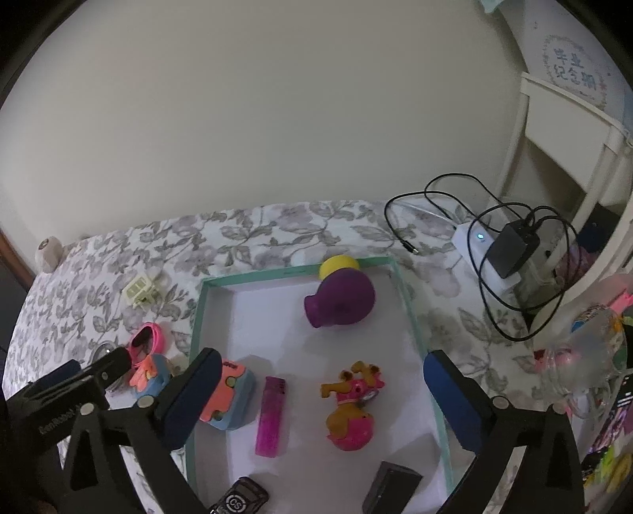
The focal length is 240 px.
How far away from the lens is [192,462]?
0.544ft

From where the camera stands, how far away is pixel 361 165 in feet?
1.217

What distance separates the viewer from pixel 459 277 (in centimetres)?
27.8

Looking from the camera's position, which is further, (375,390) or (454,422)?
(375,390)

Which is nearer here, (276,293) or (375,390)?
(375,390)

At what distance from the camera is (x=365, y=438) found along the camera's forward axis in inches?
6.11

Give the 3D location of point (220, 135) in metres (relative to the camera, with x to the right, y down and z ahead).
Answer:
(-0.163, -0.234, 0.323)

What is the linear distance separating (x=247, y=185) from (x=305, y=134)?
0.456 feet

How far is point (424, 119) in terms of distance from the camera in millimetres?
297

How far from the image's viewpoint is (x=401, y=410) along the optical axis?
0.193 metres

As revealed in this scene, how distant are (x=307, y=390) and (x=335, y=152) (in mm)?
343

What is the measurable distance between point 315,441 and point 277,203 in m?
0.382

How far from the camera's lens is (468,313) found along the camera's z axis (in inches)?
9.74

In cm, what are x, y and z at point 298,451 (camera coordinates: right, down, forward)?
(-2.0, 15.4, 17.7)

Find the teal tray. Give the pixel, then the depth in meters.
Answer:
(407, 300), 0.234 meters

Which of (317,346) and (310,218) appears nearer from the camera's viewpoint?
(317,346)

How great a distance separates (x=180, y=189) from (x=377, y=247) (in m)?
0.380

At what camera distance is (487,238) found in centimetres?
27.6
